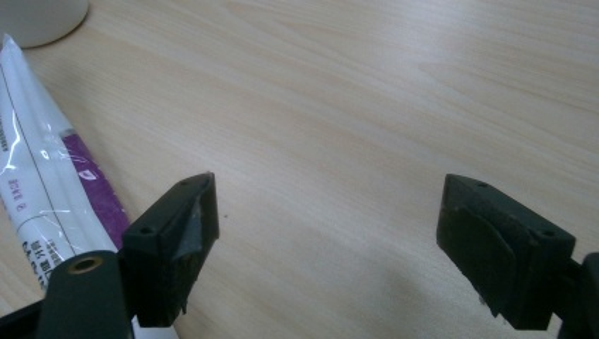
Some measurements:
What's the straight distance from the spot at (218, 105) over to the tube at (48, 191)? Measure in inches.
Approximately 3.5 inches
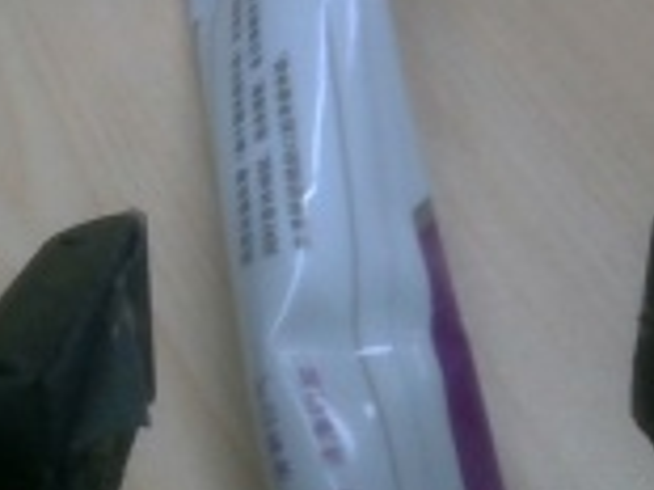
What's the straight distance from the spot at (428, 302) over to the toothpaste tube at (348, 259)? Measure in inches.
Approximately 0.6 inches
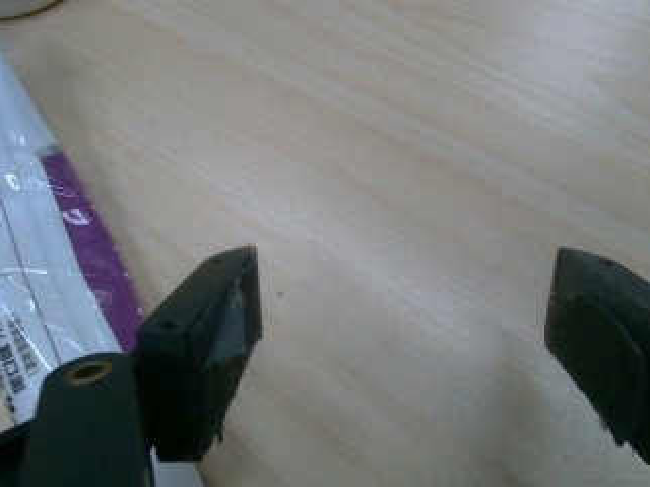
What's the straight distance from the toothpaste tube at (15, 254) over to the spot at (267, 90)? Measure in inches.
Approximately 4.0 inches
